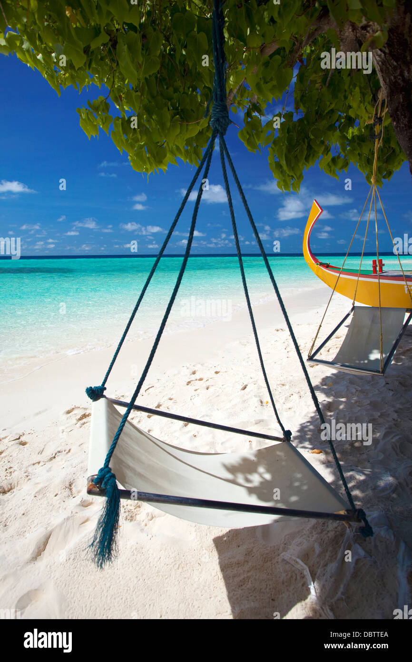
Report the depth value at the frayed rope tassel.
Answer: About 0.90 metres
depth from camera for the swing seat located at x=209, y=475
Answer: About 1.40 metres
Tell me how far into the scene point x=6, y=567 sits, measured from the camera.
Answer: About 1.26 metres
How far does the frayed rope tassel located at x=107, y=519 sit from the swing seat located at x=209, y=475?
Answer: About 0.55 metres
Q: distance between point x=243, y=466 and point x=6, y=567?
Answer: About 0.83 metres
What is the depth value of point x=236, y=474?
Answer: About 1.43 metres
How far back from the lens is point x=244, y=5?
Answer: About 1.13 metres
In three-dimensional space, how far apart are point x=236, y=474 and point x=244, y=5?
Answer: About 1.46 metres
